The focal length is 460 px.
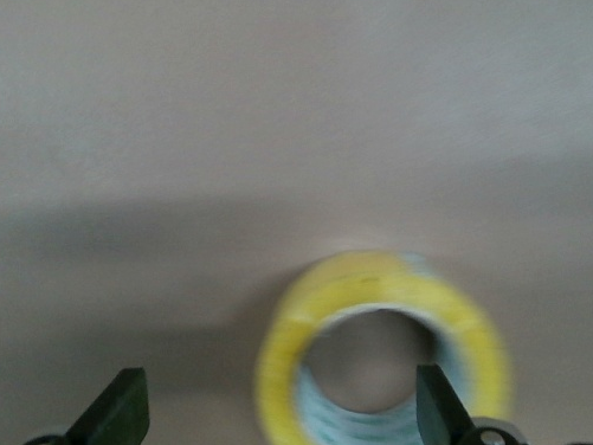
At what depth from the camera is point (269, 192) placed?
0.235 meters

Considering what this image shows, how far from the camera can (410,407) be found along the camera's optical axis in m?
0.235

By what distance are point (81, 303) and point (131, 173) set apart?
74mm

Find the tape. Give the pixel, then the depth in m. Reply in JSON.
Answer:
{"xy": [384, 365], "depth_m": 0.240}

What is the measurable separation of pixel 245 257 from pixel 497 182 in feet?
0.441

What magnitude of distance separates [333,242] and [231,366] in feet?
0.276

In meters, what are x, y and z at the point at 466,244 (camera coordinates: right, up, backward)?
(0.088, -0.011, -0.233)

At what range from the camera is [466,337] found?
19.6 centimetres

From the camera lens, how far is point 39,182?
23.9 cm

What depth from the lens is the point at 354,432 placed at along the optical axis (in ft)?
0.733

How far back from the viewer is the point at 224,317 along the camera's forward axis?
0.241 meters

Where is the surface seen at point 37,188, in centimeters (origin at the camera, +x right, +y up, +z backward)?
(-13.3, 1.8, -23.9)

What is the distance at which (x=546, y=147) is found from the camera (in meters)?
0.225

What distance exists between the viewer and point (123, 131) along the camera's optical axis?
0.233 m

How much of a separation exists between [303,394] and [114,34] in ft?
0.656
